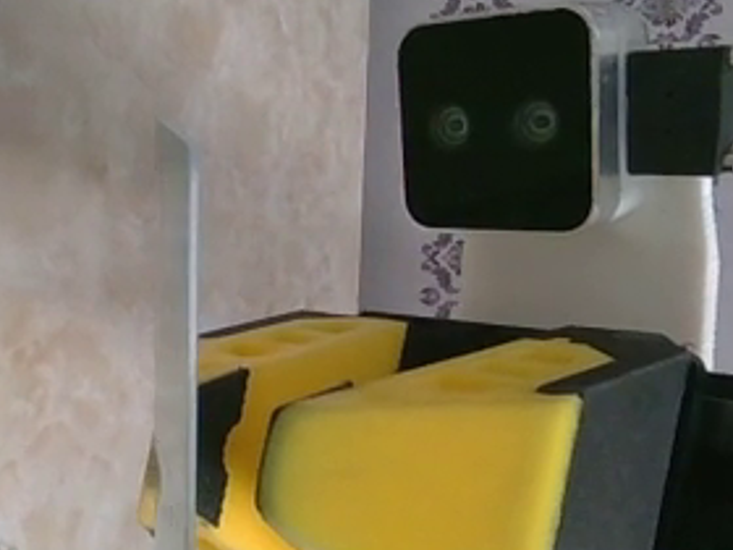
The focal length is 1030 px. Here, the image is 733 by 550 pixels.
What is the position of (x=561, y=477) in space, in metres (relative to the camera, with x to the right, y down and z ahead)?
(0.024, 0.026, 0.136)

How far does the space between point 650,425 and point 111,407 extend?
0.30 meters

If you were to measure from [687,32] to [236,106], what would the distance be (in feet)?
1.24

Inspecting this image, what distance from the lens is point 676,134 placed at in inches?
7.89

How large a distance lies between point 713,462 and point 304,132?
0.49m

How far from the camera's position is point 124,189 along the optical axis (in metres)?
0.43

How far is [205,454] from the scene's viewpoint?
0.15 m

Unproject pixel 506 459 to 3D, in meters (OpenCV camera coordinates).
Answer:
(0.017, 0.023, 0.133)

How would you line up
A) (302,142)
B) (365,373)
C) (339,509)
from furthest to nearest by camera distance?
(302,142) → (365,373) → (339,509)

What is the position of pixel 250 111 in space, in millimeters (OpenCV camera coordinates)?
(-64, -89, 566)

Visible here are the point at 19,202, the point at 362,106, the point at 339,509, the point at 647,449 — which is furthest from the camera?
the point at 362,106

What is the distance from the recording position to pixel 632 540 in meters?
0.15

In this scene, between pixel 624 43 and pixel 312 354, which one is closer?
pixel 312 354

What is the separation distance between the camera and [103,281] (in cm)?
41.0

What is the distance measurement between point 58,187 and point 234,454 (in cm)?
25.4

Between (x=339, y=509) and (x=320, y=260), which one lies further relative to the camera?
(x=320, y=260)

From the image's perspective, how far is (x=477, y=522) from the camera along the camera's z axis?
0.432 ft

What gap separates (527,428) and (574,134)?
8.0 cm

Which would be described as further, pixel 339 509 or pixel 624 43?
pixel 624 43

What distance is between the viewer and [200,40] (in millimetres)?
503

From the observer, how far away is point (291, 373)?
162 millimetres

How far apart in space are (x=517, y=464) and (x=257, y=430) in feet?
0.14

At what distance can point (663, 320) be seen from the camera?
20.8cm
